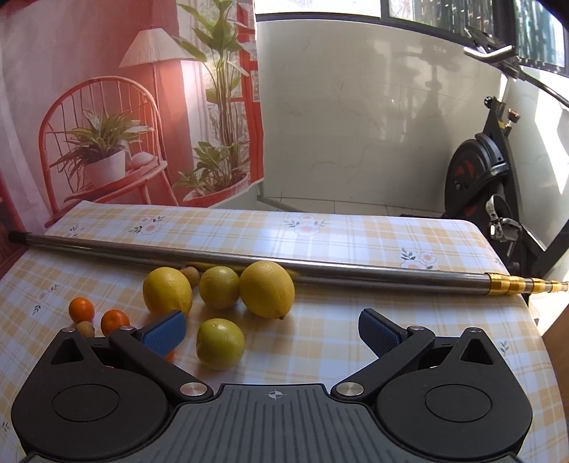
Q1. Would the large yellow citrus fruit at (265, 285) make it through a 8 cm-wide passage? Yes or no?
A1. Yes.

